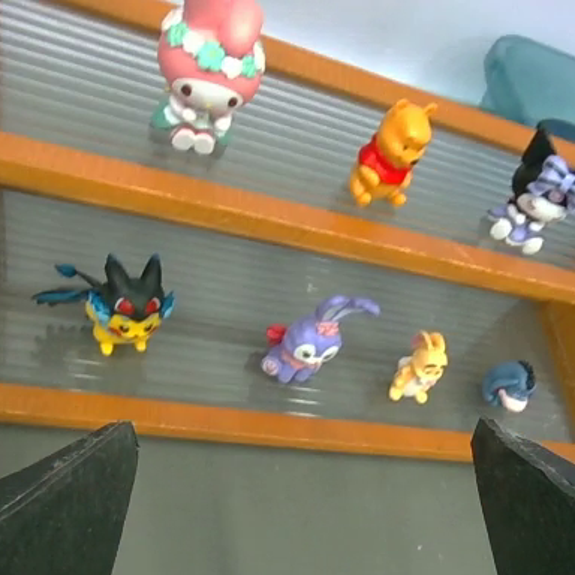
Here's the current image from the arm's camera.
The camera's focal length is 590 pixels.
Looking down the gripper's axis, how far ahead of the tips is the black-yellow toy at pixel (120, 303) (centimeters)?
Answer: 14.2 centimeters
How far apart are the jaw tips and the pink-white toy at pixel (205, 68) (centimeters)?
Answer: 16.2 centimeters
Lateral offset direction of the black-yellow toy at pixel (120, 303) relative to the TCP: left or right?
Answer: Left
